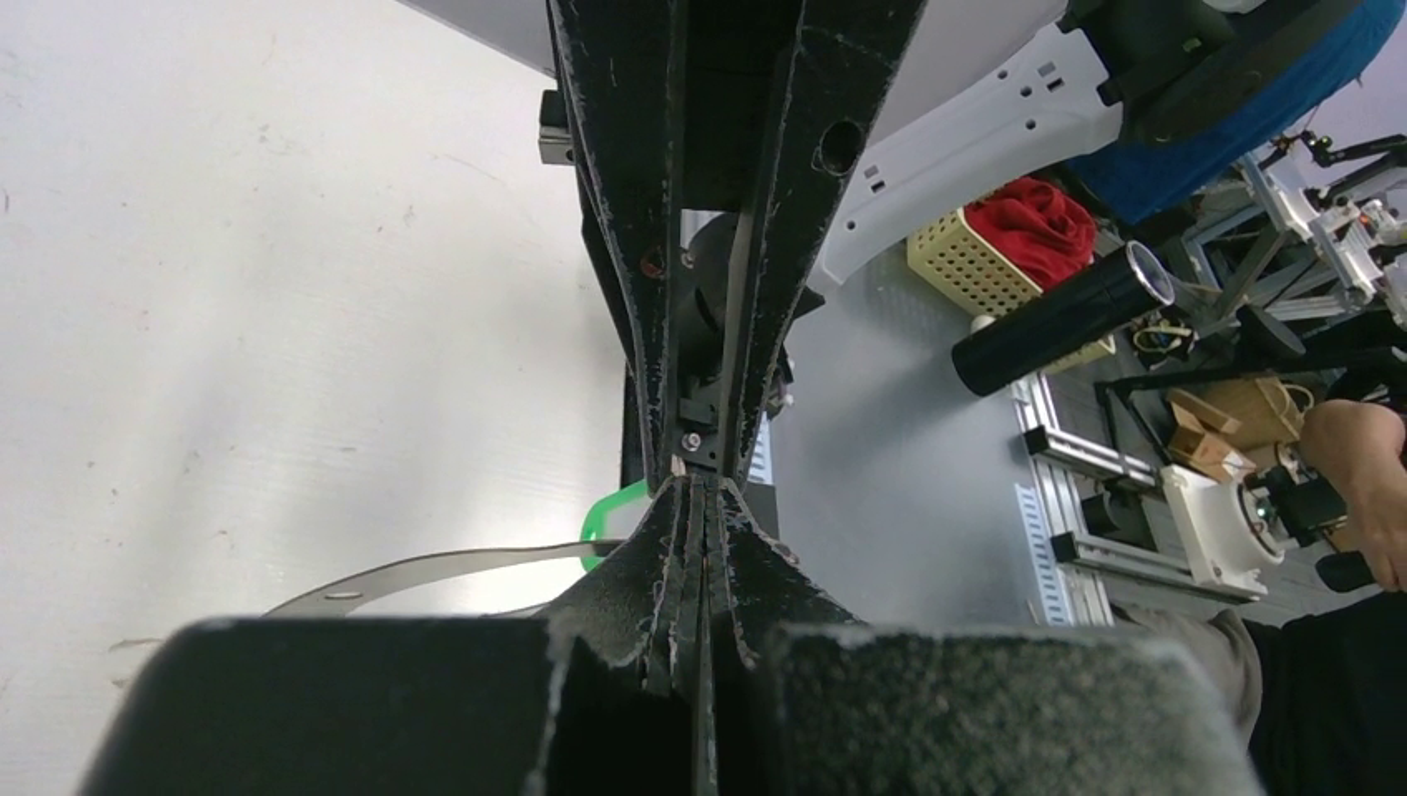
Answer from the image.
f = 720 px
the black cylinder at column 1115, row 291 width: 0.063 meters
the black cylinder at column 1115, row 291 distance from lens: 0.664 meters
